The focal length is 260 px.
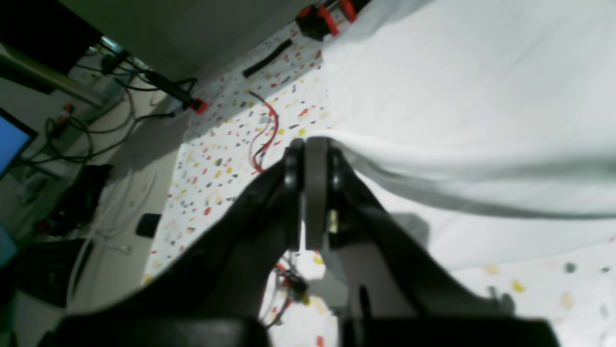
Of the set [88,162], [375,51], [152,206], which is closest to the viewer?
[375,51]

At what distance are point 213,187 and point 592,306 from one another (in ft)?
1.307

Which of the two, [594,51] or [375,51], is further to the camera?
[375,51]

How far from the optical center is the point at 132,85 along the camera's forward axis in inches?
31.98

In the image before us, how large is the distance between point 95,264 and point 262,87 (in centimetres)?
43.9

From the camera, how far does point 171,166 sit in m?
0.487

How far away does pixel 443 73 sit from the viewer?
0.258 metres

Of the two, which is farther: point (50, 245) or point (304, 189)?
point (50, 245)

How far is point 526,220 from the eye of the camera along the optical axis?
17.5 centimetres

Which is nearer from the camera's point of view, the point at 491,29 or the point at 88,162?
the point at 491,29

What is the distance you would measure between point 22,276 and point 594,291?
0.938 meters

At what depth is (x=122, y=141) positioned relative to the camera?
26.24 inches

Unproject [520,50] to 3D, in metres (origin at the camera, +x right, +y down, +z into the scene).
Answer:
(0.180, -0.109, 0.223)

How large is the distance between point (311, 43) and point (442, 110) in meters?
0.255

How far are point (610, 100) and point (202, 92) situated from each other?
0.576m

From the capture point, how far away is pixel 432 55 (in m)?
0.275

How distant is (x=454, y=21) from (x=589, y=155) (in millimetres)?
189

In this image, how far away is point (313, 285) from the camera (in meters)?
0.242

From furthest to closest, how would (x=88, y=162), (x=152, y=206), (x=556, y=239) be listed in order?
(x=88, y=162)
(x=152, y=206)
(x=556, y=239)

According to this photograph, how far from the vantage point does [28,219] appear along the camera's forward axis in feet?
2.836

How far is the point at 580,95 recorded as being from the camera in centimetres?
18.5

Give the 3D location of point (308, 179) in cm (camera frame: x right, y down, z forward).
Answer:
(-0.2, 0.1, 9.6)

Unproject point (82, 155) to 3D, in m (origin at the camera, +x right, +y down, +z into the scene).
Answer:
(-0.711, -0.065, 0.797)
